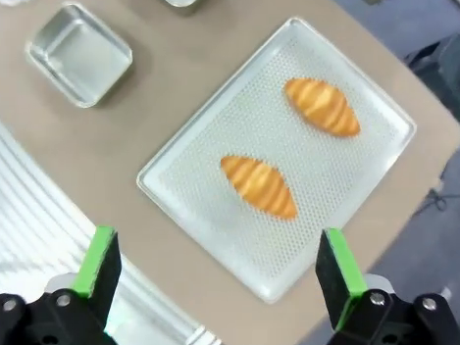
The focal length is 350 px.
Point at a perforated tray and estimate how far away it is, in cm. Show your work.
Position in the image: (331, 172)
Edges: (213, 96), (348, 219)
Size in pixels = sqrt((348 - 213)^2 + (219 - 96)^2) = 183 px
Real size ≈ 30.9 cm
Distance from the camera = focal length * real size / size in pixels = 350 * 30.9 / 183 = 59.1 cm
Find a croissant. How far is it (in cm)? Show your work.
Position in the image: (258, 182)
Edges: (221, 159), (296, 209)
Size in pixels = sqrt((296 - 221)^2 + (209 - 159)^2) = 90 px
Real size ≈ 14.3 cm
Distance from the camera = focal length * real size / size in pixels = 350 * 14.3 / 90 = 55.6 cm
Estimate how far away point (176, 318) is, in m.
0.666
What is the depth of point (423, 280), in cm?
138.9
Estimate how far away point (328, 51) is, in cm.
60.5
